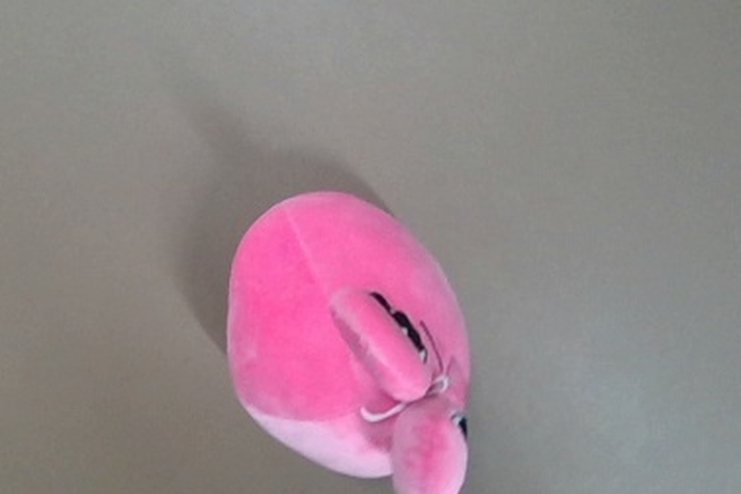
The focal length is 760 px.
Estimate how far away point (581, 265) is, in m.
0.523
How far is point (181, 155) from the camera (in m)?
0.529
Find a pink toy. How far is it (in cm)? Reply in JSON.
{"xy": [345, 330], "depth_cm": 36.8}
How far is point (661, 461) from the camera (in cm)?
55.1
